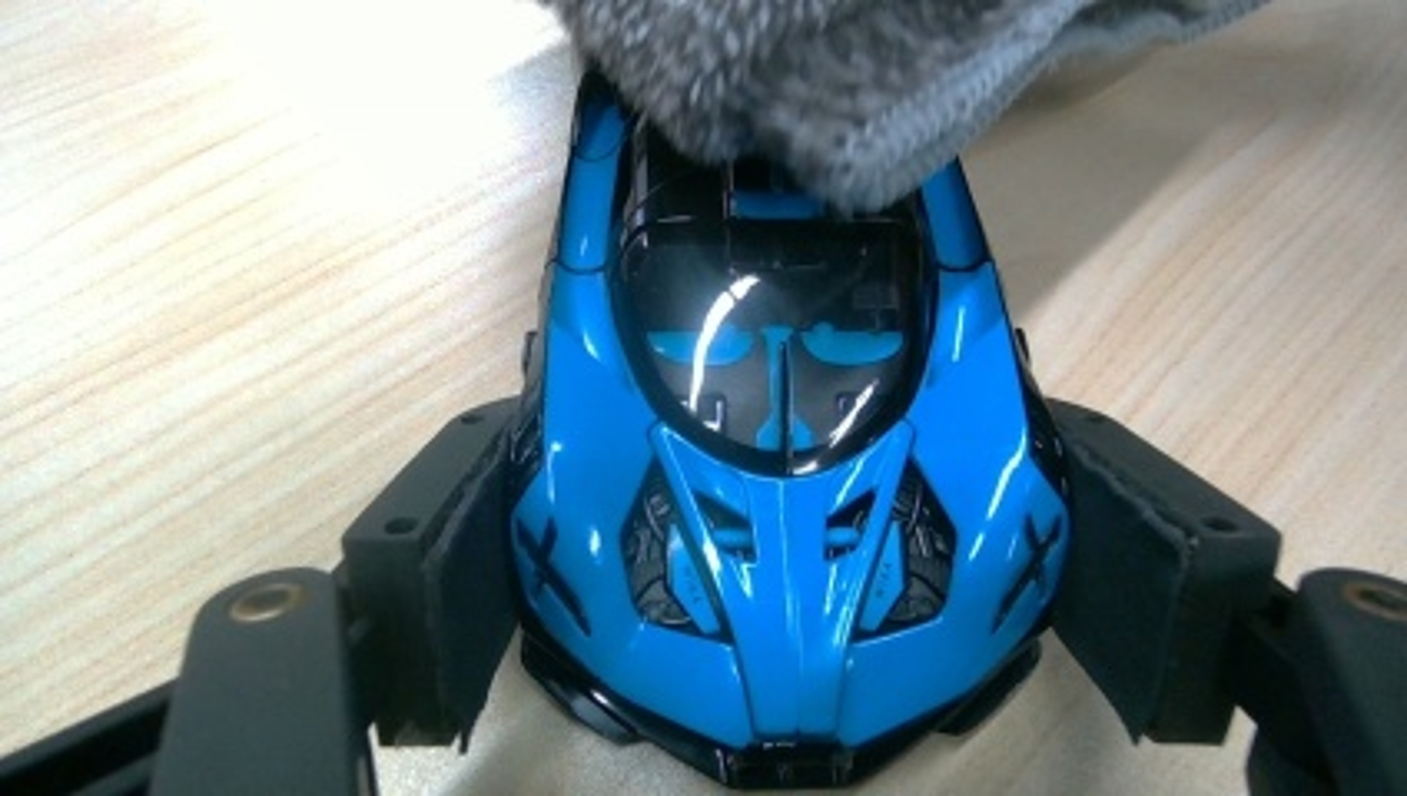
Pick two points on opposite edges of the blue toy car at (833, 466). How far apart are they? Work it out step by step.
Real span ≈ 6.1 cm
Endpoints: (521, 401), (1067, 516)
Apparent span = √((1067 - 521)² + (516 - 401)²) = 558 px
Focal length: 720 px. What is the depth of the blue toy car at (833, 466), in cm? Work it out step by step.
Distance = focal length × real span / apparent span = 720 × 6.1 / 558 = 7.9 cm
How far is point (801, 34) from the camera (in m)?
0.08
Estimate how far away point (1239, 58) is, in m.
0.17
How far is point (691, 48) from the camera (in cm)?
8.5
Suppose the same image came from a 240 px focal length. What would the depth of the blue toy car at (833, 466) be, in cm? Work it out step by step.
Distance = focal length × real span / apparent span = 240 × 6.1 / 558 = 2.6 cm
